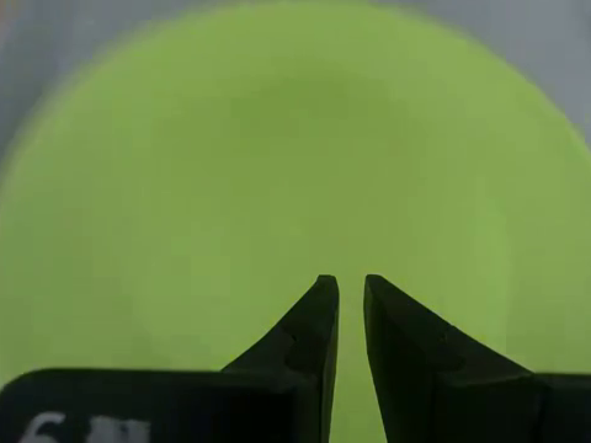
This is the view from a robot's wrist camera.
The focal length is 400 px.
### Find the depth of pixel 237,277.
about 157 millimetres

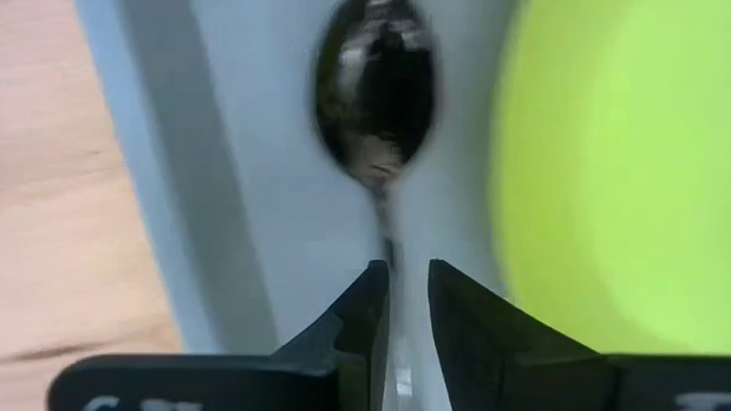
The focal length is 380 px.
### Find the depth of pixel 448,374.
about 82 millimetres

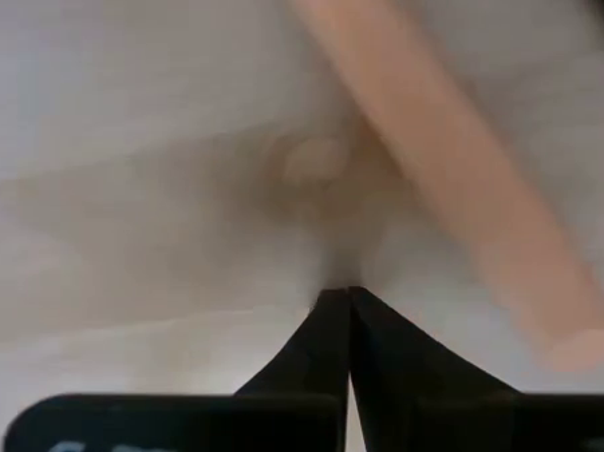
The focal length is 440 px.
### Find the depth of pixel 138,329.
about 121 millimetres

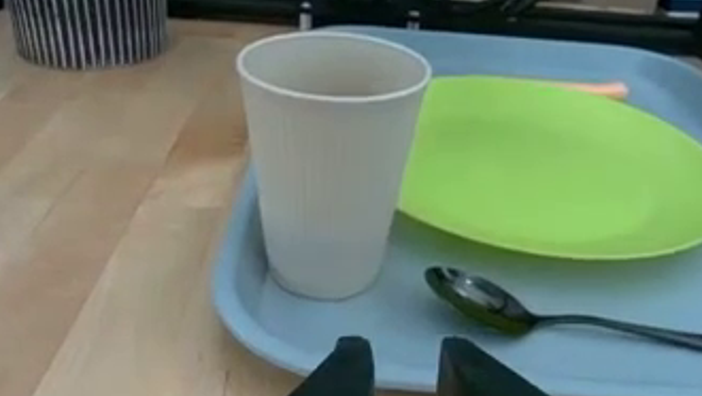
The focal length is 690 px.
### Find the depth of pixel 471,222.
about 389 millimetres

